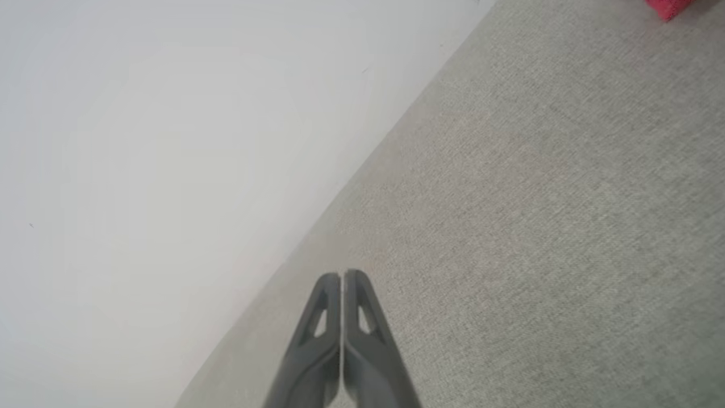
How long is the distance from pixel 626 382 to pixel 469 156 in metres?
0.166

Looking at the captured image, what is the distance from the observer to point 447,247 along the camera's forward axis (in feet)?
0.809

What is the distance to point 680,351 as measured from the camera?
0.444 feet

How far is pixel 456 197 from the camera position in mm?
263

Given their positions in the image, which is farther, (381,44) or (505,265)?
(381,44)

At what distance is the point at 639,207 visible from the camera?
0.167m

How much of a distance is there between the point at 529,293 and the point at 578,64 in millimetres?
140

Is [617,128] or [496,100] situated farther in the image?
[496,100]

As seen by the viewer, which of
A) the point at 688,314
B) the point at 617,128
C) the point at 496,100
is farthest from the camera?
the point at 496,100

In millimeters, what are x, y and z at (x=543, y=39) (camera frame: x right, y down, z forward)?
(124, -113, 280)

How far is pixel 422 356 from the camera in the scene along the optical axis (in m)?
0.220

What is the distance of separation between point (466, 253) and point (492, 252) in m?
0.018

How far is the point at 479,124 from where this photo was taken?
28.8 centimetres

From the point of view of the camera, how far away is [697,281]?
0.459ft

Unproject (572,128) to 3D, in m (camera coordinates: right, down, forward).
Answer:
(0.110, -0.040, 0.216)

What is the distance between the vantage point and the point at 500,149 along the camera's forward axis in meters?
0.253

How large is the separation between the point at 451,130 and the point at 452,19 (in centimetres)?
32.3

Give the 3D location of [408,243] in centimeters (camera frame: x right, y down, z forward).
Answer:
(3.2, 2.8, 28.2)

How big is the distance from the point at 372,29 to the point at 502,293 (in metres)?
0.462

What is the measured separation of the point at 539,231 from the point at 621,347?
0.064 metres

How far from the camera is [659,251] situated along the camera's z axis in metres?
0.154

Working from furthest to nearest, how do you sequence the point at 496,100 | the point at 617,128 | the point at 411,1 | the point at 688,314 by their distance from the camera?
the point at 411,1, the point at 496,100, the point at 617,128, the point at 688,314

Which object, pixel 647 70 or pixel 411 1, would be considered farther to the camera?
pixel 411 1
